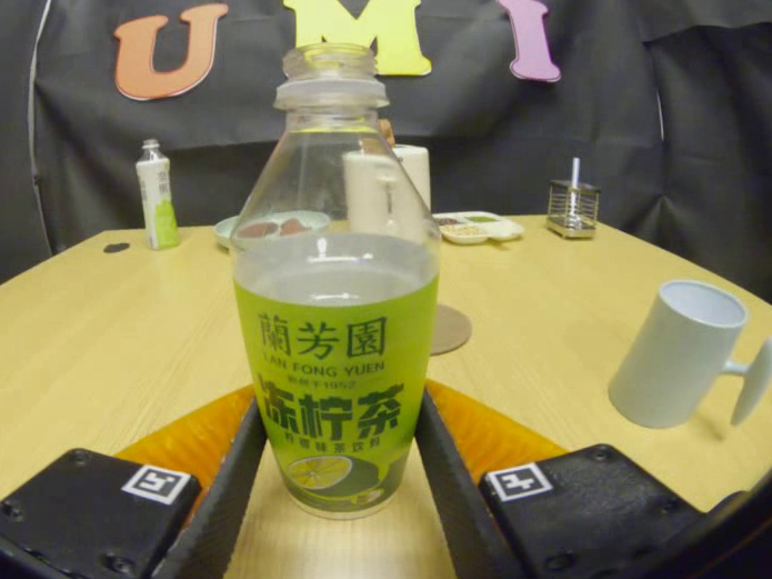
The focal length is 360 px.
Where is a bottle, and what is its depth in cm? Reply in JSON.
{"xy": [336, 239], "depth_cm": 9.0}
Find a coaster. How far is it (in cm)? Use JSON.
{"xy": [449, 325], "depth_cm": 30.3}
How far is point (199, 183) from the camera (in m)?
0.742
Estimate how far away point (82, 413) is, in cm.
16.0
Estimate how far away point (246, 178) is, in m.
0.742
